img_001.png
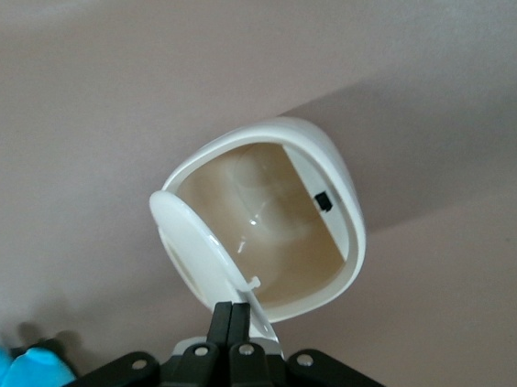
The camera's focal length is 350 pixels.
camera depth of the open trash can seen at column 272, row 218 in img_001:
35.9 cm
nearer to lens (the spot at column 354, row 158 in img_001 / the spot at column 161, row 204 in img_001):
the spot at column 161, row 204 in img_001
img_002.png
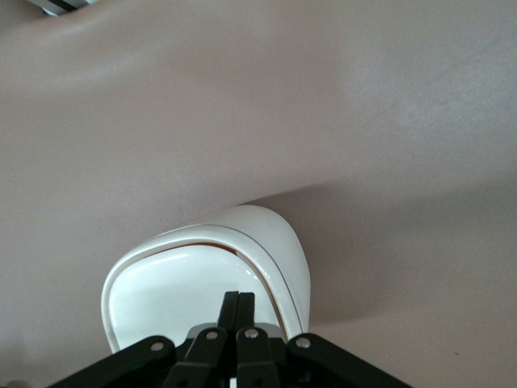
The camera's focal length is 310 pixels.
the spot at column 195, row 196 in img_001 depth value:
32.0 cm
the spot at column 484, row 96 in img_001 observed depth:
29.3 cm
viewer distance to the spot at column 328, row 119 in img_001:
32.6 cm
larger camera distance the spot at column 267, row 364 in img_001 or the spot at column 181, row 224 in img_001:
the spot at column 181, row 224 in img_001
